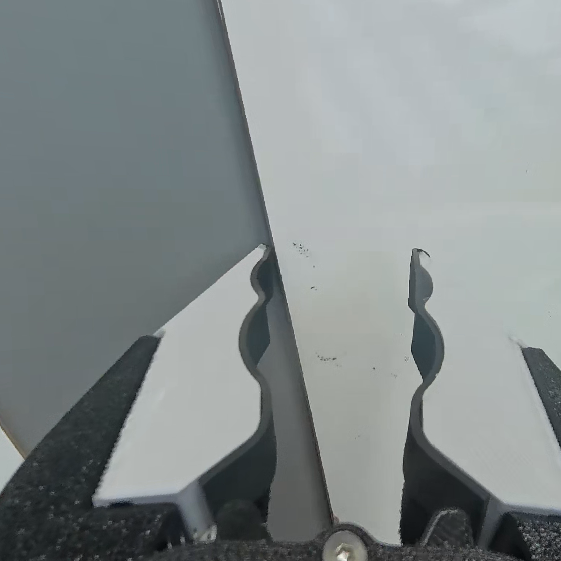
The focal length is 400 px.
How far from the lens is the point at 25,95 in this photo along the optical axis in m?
0.127

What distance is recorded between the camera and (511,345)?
0.278 ft

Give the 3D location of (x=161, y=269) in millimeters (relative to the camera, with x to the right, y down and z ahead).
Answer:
(-38, -3, 143)

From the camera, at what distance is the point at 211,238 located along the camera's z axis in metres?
0.147

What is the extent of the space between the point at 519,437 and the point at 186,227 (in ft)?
0.384

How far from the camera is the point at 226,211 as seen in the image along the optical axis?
148 mm

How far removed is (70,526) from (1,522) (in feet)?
0.033

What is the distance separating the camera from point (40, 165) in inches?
5.09

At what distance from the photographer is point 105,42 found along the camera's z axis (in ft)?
0.431

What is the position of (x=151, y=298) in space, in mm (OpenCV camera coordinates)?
(-41, 6, 143)

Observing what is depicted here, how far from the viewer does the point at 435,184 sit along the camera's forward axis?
0.581 feet

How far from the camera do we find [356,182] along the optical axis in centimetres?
16.4

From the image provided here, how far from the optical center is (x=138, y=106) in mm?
136

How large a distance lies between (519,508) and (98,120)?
14.4 cm

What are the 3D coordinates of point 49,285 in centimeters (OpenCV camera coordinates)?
(-6.7, 0.2, 13.3)
